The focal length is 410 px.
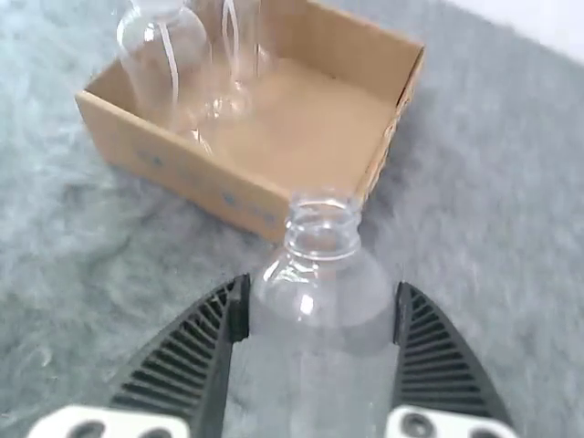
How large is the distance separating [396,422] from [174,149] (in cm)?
16.9

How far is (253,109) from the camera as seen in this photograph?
0.30m

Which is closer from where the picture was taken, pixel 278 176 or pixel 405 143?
pixel 278 176

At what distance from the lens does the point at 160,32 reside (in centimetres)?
17.9

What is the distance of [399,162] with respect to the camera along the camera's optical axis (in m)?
0.29

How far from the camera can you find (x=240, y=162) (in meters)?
0.28

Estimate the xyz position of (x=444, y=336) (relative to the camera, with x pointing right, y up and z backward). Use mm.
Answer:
(37, -30, -105)

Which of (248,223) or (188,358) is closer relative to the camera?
(188,358)

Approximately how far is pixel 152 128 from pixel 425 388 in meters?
0.17

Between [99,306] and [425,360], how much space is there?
180mm

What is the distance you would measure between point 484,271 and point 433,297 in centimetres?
4.1

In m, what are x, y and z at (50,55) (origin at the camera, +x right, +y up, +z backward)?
(-0.185, 0.122, -0.304)

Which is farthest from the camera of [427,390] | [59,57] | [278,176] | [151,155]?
[59,57]

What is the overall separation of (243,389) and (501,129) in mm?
276

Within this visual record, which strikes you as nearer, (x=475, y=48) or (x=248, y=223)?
(x=248, y=223)

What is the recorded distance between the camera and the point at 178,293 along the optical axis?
0.22 metres

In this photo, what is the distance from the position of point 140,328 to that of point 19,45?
0.24m

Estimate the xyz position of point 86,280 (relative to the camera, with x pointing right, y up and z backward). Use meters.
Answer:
(-0.114, -0.032, -0.220)

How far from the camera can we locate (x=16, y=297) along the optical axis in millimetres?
211

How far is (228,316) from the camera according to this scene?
11.5 cm

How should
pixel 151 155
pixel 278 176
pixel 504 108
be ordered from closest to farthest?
pixel 151 155 < pixel 278 176 < pixel 504 108

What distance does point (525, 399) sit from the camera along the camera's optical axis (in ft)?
0.72

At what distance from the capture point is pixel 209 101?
0.982ft
